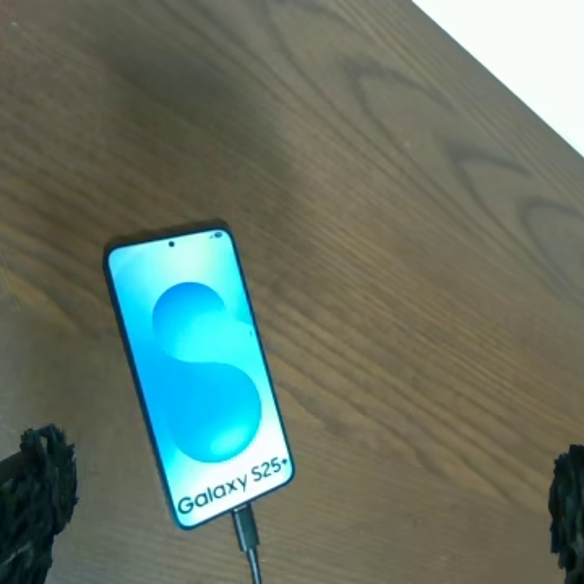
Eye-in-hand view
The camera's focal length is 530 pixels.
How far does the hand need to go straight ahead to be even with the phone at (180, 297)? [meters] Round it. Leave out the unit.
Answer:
0.19
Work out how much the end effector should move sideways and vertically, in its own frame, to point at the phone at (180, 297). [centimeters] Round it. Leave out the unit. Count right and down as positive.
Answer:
-7, 6
